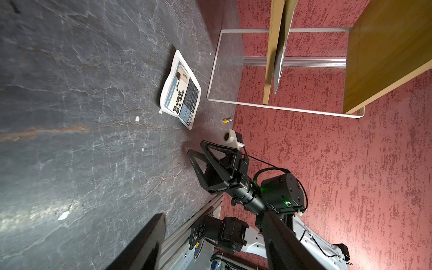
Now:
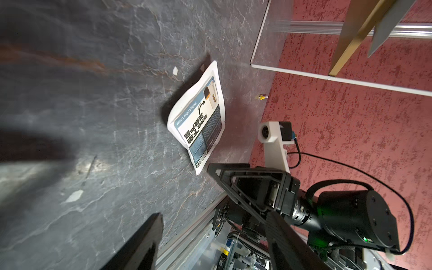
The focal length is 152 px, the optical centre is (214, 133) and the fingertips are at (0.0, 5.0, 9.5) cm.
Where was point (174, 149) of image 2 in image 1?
[140, 175]
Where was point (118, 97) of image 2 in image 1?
[95, 144]
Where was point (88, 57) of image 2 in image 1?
[76, 124]
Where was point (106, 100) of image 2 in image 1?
[87, 147]
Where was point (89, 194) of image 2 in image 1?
[73, 214]
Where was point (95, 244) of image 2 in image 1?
[76, 255]
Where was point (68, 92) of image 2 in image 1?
[63, 147]
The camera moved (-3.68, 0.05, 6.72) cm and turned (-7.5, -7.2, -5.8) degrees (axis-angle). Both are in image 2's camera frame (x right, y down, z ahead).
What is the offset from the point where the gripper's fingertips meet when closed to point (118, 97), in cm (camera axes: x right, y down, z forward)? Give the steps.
Match in image 1: (95, 144)
Lens distortion: small, but non-square pixels can throw off triangulation
Depth ≈ 10.3 cm
Right of the camera = (x - centre x) · depth / focal length = (118 - 214) · 10.3 / 152 = -6.5 cm
Down from the camera = (y - centre y) · depth / focal length = (97 - 133) · 10.3 / 152 = -2.4 cm
Offset = (right, down, depth) - fingertips = (-6.5, -2.4, 10.3) - (0.0, 5.0, 9.5) = (-6.5, -7.4, 0.8) cm
Is that point where the fingertips would close? no
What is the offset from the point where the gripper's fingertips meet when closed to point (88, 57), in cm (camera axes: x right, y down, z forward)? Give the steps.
Match in image 1: (76, 124)
Lens distortion: small, but non-square pixels can throw off triangulation
Depth ≈ 8.3 cm
Right of the camera ≈ -6.9 cm
Down from the camera ≈ -3.9 cm
Offset = (right, down, depth) - fingertips = (-6.9, -3.9, 8.3) - (0.0, 5.0, 9.5) = (-6.9, -8.9, -1.2) cm
Is that point where the fingertips would close? no
